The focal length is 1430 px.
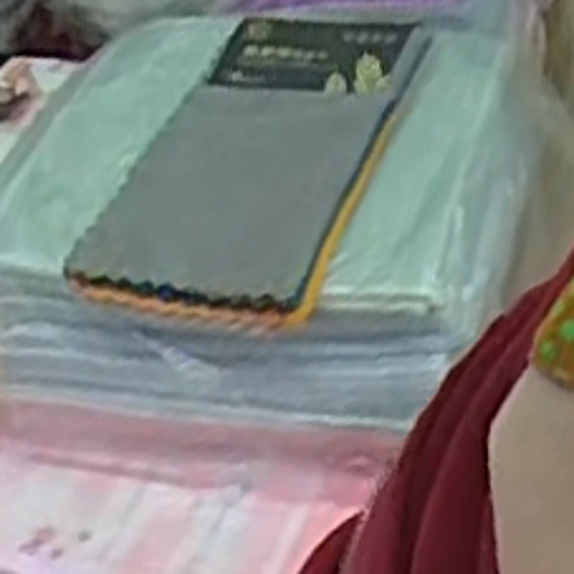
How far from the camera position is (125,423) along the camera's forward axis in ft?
3.04

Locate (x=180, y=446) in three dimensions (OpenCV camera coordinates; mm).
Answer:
(-68, 103, 918)

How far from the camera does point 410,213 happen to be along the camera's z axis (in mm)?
853

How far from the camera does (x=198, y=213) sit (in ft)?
2.86

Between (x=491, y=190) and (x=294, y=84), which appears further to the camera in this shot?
(x=294, y=84)

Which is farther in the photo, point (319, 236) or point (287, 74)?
point (287, 74)

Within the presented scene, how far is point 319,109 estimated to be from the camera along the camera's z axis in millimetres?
933

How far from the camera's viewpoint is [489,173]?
0.88 metres

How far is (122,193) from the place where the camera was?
0.90 meters

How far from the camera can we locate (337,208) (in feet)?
2.82

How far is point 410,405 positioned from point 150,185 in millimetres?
218

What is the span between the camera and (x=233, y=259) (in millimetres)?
840

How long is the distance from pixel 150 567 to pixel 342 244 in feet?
0.75

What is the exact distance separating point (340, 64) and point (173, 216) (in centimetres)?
17.3

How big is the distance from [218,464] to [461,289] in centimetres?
19.9

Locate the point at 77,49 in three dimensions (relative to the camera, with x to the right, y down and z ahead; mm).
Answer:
(-175, -198, 1218)

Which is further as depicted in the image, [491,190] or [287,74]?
[287,74]

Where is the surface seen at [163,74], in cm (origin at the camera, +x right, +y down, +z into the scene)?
(-8.5, -14.5, 99.4)

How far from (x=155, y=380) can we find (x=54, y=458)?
0.09 m

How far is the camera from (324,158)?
0.89 meters

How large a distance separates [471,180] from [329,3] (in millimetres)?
344
